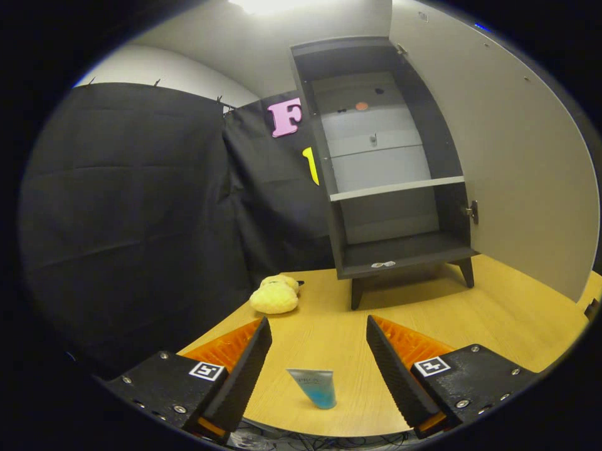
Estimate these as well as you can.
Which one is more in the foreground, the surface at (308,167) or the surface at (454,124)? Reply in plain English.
The nearer one is the surface at (454,124).

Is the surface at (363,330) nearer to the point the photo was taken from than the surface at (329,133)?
Yes.

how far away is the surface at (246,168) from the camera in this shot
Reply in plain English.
Estimated at 106.3 cm.

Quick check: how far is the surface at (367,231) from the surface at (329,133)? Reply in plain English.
roughly 44.0 cm

